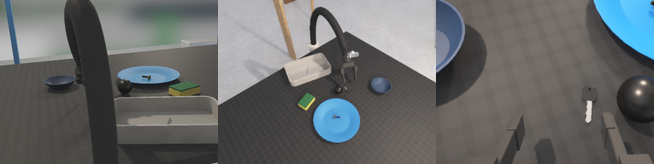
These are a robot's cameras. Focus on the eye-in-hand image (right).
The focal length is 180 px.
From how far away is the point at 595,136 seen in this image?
218mm

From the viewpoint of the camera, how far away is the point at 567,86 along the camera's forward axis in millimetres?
243

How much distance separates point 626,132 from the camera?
218mm

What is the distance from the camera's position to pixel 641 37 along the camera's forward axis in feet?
0.849

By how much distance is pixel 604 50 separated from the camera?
0.858 ft

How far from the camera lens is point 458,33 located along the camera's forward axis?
0.834 feet

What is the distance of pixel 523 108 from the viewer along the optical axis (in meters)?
0.234

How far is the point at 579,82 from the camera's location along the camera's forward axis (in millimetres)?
244
